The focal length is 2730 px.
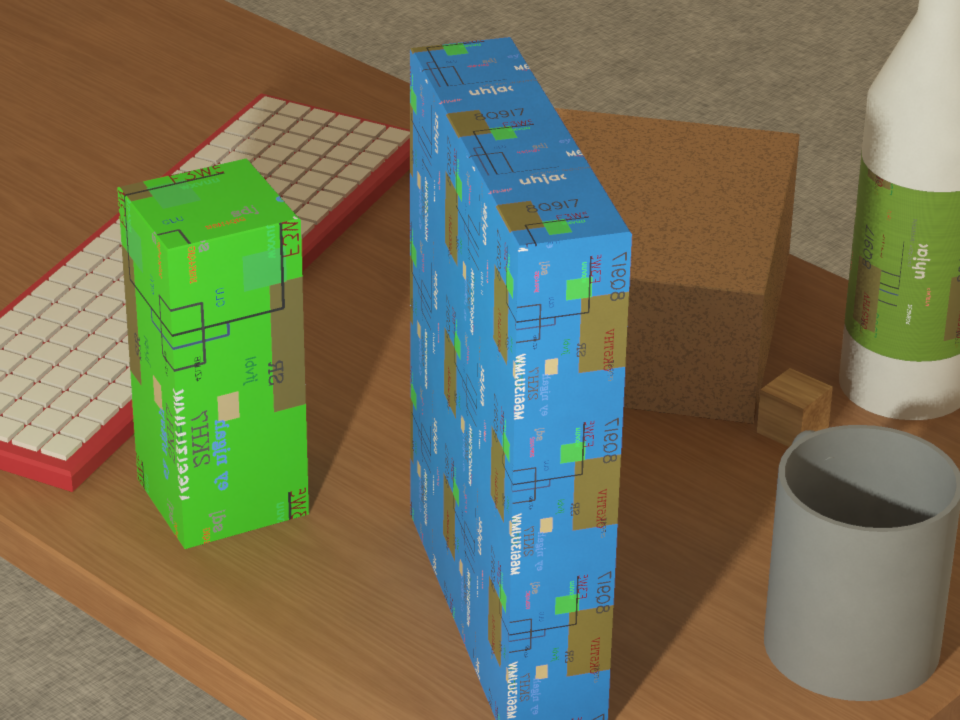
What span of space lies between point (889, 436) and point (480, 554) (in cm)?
21.8

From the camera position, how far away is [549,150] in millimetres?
1241

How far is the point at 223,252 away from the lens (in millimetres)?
1367

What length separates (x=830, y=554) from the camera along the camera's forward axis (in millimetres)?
1314

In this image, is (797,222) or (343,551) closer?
(343,551)

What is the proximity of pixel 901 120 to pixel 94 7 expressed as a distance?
744 mm

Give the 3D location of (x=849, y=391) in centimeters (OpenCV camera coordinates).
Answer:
(21.3, 1.8, 157.9)

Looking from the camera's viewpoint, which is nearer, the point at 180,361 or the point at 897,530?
the point at 897,530

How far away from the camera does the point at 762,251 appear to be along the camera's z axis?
154.7 cm

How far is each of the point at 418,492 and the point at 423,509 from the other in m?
0.011

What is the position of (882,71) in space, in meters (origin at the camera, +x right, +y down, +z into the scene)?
(0.219, -0.157, 1.487)

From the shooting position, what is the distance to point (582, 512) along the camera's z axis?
1.258 metres

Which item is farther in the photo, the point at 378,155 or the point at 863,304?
the point at 378,155

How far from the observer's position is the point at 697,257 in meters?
1.541

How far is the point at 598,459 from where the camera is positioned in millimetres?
1244

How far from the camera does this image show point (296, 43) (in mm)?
1951

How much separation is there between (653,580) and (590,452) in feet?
0.699

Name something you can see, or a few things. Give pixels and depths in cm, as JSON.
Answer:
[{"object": "block", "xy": [793, 406], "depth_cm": 152.4}]
